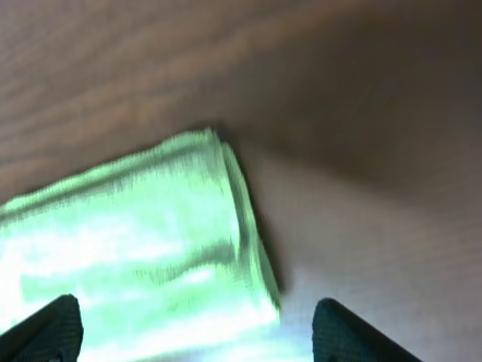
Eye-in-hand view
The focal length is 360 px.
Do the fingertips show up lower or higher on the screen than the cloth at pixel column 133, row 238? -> In the picture, the fingertips appear lower than the cloth at pixel column 133, row 238.
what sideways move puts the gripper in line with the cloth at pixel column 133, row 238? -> It comes to 3 centimetres left.
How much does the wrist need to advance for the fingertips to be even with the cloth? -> Roughly 8 centimetres.
